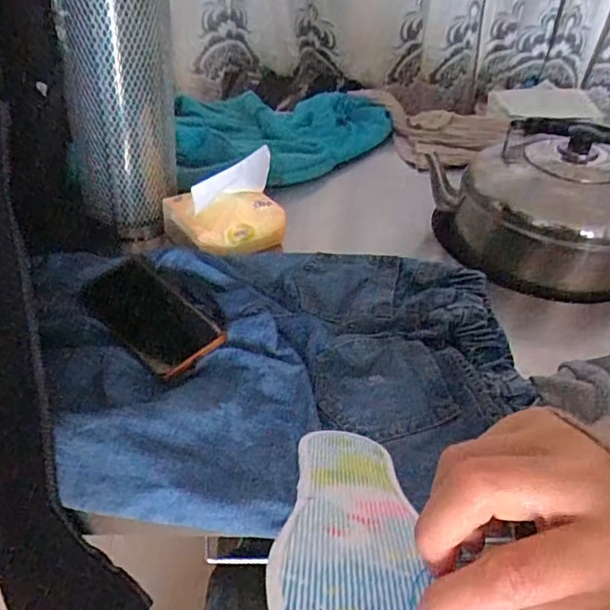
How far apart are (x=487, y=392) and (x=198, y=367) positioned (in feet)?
0.869

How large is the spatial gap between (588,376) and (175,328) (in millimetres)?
395

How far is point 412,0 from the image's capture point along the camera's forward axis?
5.019 ft

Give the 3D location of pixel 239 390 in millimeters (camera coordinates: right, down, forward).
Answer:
(-60, 78, 524)

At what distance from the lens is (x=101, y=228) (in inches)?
24.38

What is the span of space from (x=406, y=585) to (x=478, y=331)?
36.9cm

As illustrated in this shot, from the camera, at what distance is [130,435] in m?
0.461

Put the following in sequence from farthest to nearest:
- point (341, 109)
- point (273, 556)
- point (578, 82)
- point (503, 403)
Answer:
point (578, 82) > point (341, 109) > point (503, 403) > point (273, 556)

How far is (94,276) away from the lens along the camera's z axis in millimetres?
596

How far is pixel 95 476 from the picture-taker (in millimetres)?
444

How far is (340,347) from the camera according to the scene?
551 millimetres

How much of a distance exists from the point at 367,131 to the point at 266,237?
0.400 m

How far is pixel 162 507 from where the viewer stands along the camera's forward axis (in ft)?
1.435

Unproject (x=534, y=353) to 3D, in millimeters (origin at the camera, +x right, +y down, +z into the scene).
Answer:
(302, 64, 753)

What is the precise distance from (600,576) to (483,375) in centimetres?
36.2

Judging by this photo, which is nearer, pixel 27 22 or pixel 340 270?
pixel 27 22

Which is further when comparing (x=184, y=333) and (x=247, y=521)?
(x=184, y=333)

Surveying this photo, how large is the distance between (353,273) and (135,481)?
0.341 metres

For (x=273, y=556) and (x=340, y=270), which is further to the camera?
(x=340, y=270)

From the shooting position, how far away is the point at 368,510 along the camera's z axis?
296 mm

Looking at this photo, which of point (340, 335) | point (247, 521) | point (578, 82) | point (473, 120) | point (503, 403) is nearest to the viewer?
point (247, 521)

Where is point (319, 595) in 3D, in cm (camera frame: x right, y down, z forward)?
(0.6, 11.6, 22.8)

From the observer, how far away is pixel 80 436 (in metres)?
0.451
